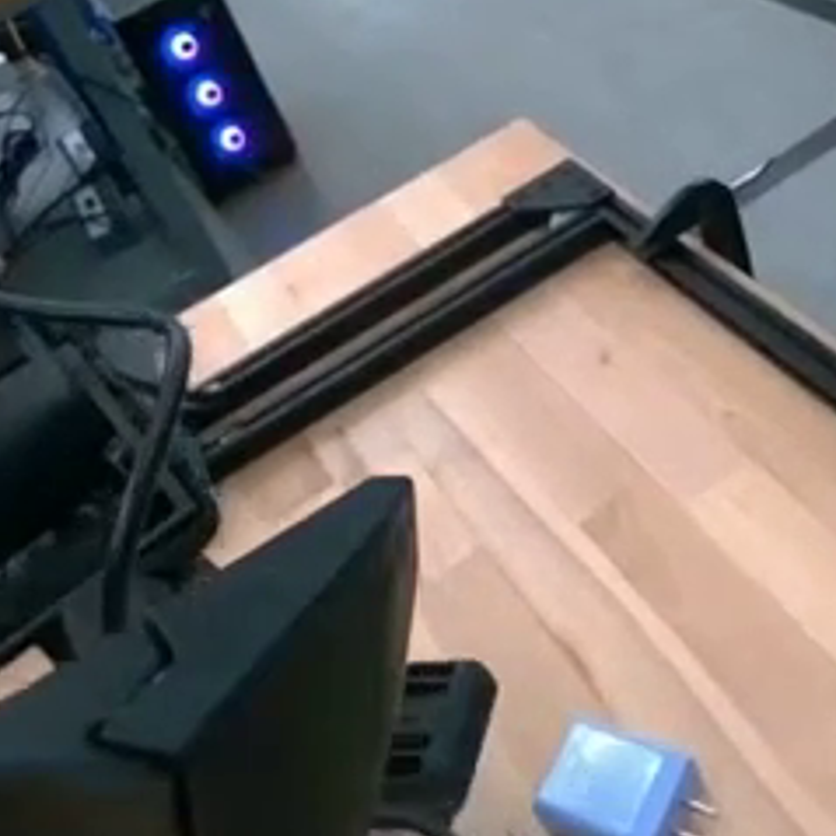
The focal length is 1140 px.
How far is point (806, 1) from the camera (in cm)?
266.3
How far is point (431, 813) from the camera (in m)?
0.41
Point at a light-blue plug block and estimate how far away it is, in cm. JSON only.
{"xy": [613, 795], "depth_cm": 46.2}
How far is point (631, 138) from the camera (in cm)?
243.0
